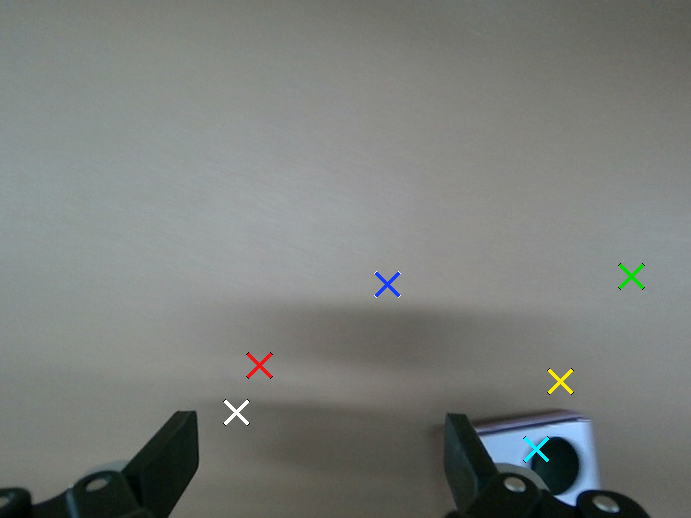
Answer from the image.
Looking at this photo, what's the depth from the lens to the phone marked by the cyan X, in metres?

0.234 m

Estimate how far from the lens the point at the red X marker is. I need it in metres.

0.240 m

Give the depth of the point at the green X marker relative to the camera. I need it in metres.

0.245 m

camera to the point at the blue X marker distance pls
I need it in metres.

0.242 m

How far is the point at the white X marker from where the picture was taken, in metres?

0.240 m

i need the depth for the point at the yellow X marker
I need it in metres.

0.245 m

